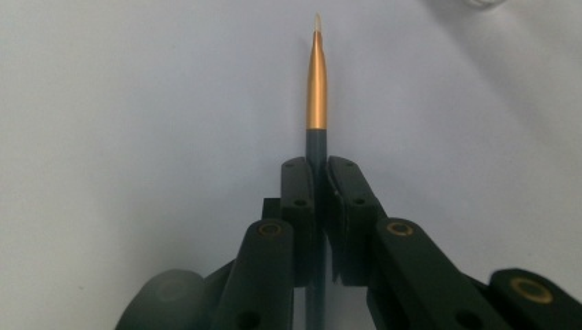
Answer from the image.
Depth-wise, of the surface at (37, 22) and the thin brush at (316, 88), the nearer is the thin brush at (316, 88).
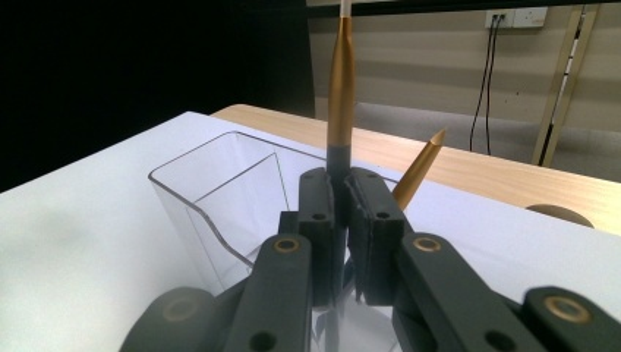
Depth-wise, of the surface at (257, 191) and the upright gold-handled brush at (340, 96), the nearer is the upright gold-handled brush at (340, 96).
